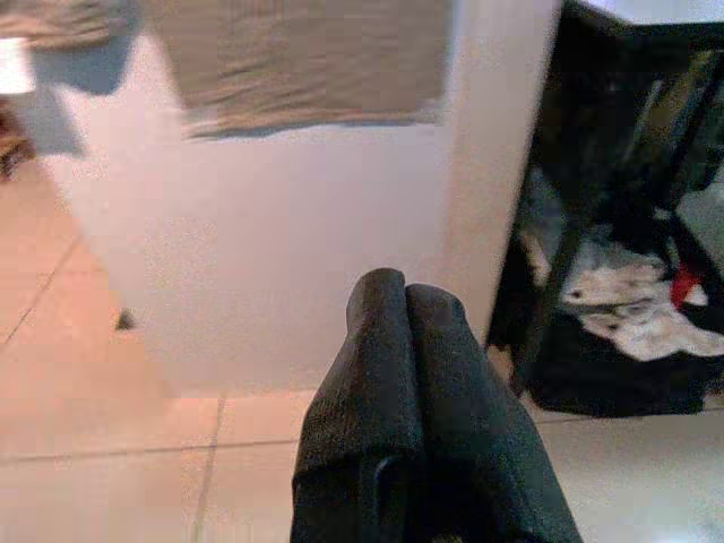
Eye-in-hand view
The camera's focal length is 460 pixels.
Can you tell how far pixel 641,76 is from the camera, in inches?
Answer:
The depth is 18.7 inches.
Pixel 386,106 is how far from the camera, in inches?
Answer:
I'd estimate 22.4 inches.
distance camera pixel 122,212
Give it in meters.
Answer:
0.656 meters from the camera.
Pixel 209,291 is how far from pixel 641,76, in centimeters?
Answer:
I get 67.2 centimeters.
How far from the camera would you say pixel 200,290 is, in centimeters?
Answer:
It's about 76.5 centimeters away.
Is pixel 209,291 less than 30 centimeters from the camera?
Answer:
No
